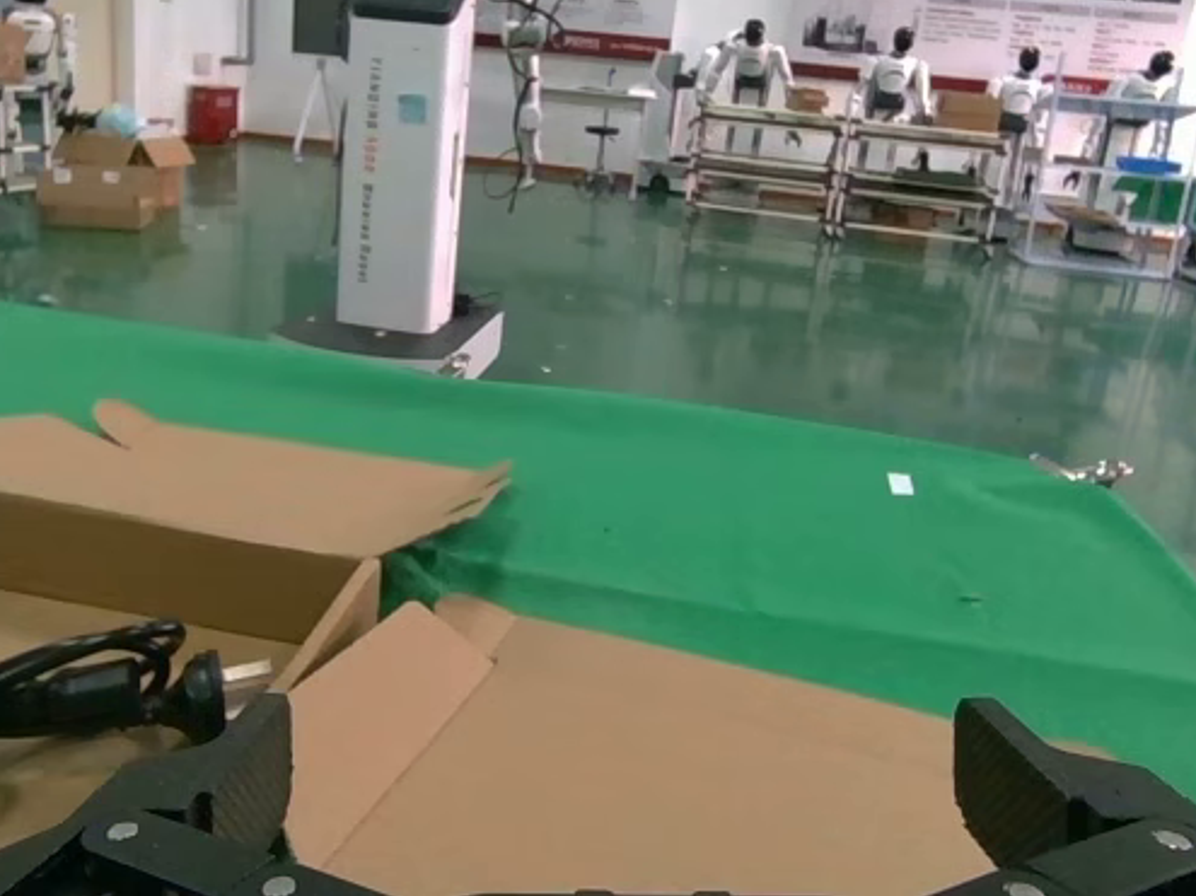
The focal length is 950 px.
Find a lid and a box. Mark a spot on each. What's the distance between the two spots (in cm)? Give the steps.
Lid: pixel (274, 491), depth ≈ 57.8 cm
Box: pixel (107, 182), depth ≈ 470.8 cm
Offset across the image ≈ 220.7 cm
Depth offset = 470.8 − 57.8 = 413.0 cm
Straight-line distance = √(offset across the image² + depth offset²) = √(220.7² + 413.0²) = 468.3 cm
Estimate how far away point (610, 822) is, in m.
0.354
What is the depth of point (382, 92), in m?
2.474
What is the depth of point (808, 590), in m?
0.548
